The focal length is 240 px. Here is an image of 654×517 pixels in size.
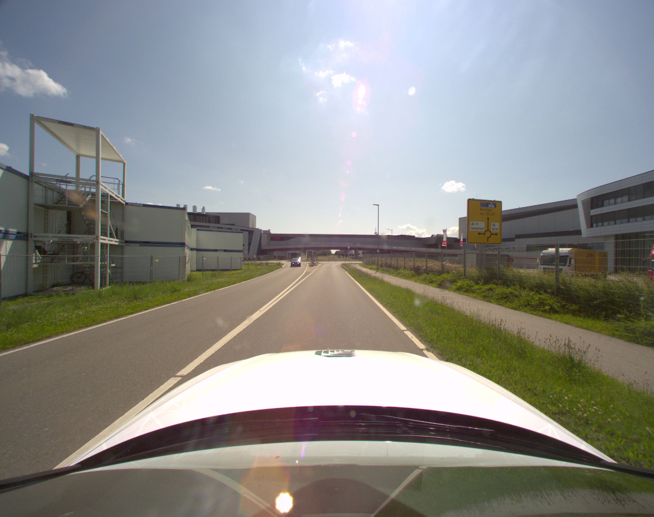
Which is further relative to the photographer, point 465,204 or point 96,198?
point 96,198

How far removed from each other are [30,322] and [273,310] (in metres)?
5.19

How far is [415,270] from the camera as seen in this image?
19209 mm

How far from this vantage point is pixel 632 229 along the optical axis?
4631cm

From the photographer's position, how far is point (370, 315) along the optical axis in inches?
249

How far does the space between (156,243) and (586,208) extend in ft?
270

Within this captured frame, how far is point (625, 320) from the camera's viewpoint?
201 inches

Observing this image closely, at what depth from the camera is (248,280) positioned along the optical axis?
17.3 metres

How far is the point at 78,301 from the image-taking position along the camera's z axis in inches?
347

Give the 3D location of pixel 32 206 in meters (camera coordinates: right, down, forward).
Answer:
(-14.06, -2.34, 11.50)

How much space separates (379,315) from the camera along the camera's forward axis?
6.38 metres

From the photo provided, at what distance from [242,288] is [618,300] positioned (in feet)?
43.5

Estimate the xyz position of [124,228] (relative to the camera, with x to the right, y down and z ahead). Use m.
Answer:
(-14.35, -1.96, 16.94)

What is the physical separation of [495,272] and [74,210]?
21132mm

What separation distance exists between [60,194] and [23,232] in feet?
12.4

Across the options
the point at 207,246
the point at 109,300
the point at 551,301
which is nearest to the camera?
the point at 551,301

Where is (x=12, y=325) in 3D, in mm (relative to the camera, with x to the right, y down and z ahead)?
(-6692, 1405, 5136)

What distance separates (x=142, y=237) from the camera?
1744 centimetres

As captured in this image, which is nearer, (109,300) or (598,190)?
(109,300)

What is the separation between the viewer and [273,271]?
89.1ft

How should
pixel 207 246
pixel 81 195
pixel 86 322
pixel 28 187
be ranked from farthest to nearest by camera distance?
pixel 207 246, pixel 81 195, pixel 28 187, pixel 86 322

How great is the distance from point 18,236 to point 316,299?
13.7 m

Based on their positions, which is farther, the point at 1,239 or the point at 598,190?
the point at 598,190
